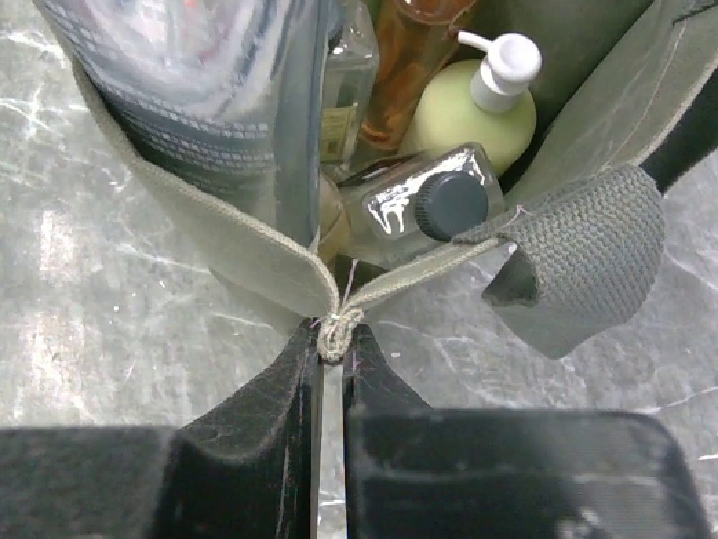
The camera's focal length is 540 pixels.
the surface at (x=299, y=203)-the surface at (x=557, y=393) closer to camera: the surface at (x=299, y=203)
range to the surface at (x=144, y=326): 15.6 in
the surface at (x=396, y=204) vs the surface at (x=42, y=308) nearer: the surface at (x=396, y=204)
